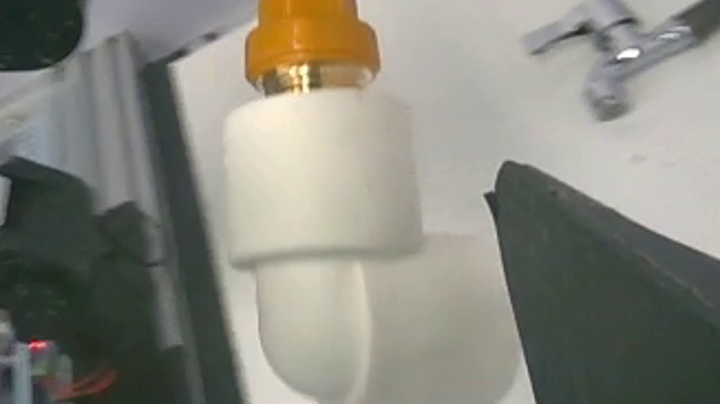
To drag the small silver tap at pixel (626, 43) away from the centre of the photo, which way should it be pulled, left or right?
Right

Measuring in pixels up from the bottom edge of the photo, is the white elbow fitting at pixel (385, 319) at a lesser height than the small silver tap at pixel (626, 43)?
Yes

